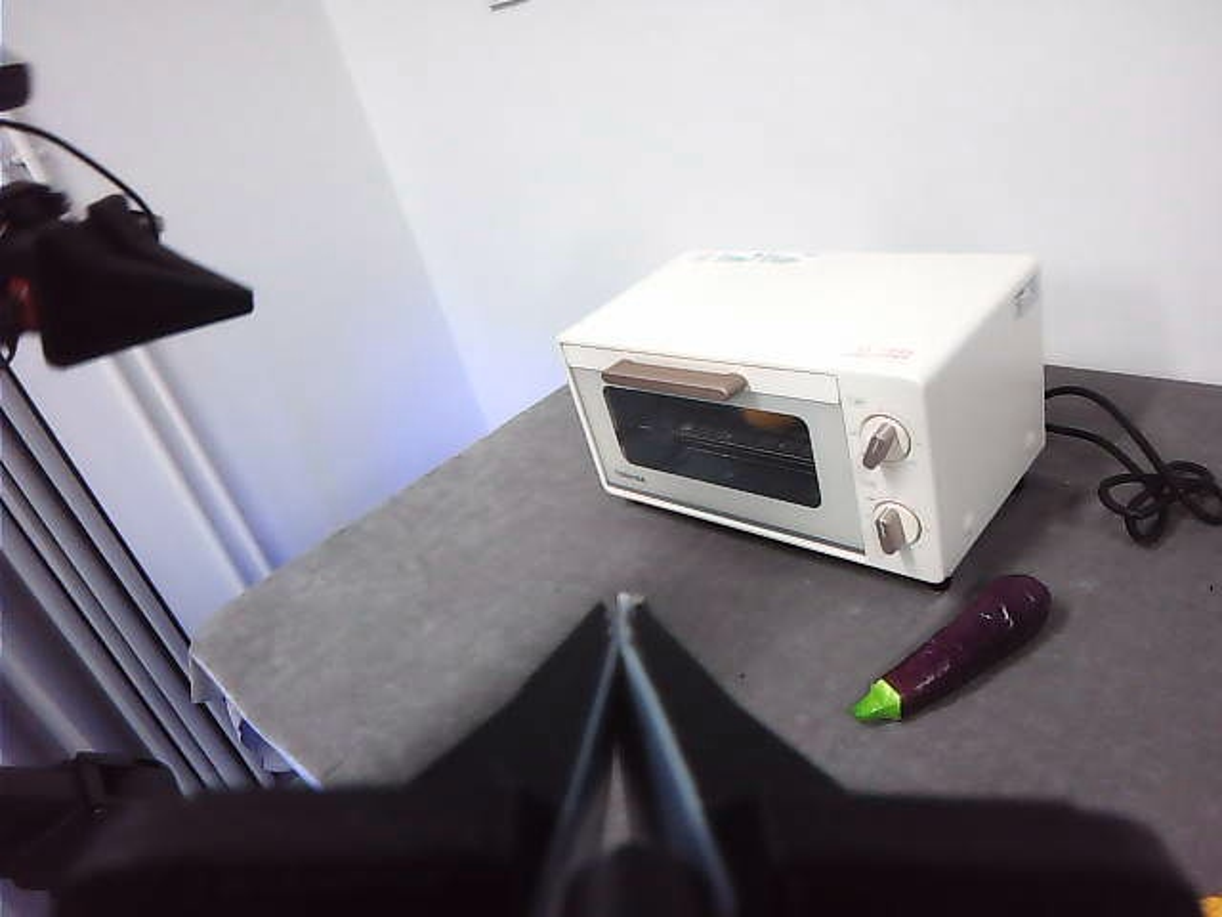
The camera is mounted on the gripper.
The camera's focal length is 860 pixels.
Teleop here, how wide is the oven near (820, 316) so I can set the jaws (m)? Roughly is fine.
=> Probably around 0.27 m.
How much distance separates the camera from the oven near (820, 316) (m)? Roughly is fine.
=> It's 0.69 m away.
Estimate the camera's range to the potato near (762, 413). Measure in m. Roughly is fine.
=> 0.68 m.
